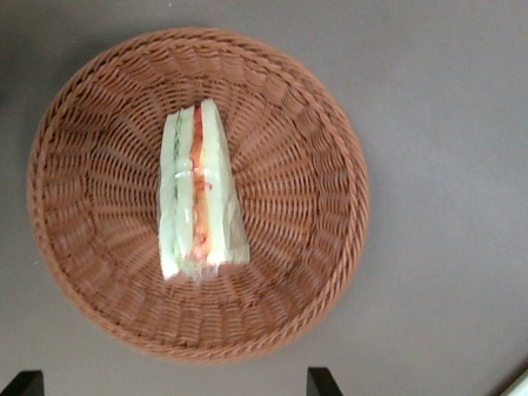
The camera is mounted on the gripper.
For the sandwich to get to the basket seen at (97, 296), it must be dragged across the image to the left.
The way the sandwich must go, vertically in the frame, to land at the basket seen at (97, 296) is down.
